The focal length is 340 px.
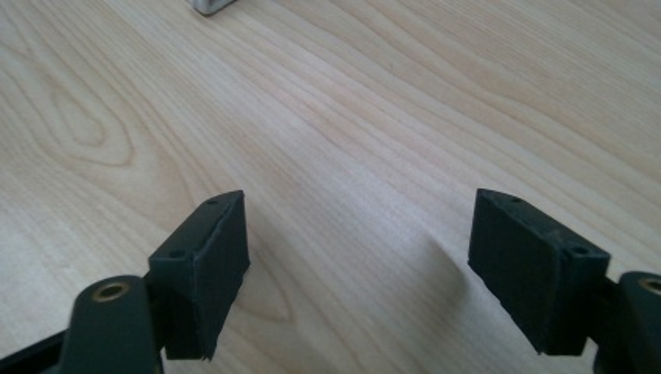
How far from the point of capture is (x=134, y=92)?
13.1 cm

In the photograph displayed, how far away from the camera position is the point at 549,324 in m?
0.066

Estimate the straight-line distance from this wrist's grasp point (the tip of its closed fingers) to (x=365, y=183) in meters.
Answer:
0.013

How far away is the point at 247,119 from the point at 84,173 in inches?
2.29

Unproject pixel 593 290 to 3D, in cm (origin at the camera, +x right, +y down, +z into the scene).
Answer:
(4.9, 1.9, 6.3)

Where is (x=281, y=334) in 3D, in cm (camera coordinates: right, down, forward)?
(-1.4, 4.3, 10.0)

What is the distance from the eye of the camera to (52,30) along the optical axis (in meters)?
0.141

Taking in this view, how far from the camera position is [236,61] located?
142mm

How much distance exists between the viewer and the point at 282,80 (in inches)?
5.49

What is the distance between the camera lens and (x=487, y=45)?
15.9cm

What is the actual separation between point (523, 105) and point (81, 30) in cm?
19.0

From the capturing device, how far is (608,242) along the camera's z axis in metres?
0.121

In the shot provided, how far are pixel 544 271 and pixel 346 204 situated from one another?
0.210 ft

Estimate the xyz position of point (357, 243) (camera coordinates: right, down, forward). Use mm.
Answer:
(9, 19, 113)

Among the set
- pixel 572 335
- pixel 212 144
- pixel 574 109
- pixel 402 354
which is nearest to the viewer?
pixel 572 335

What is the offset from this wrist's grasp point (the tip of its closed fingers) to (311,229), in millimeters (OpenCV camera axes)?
(-15, 8, 1)

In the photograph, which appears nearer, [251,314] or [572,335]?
[572,335]

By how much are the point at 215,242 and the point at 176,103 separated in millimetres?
82

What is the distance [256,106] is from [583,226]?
0.130m

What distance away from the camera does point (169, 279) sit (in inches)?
2.41

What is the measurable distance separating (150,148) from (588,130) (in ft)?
0.572

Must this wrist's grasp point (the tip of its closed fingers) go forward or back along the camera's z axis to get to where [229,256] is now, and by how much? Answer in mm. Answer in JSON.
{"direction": "back", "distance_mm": 35}

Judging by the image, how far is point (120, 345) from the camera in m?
0.048

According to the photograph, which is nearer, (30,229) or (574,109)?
(30,229)

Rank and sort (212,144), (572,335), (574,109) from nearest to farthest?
(572,335), (212,144), (574,109)

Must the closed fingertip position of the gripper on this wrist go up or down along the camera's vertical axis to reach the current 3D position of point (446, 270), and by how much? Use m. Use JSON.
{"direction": "down", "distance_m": 0.021}

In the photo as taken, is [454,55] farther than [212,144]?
Yes
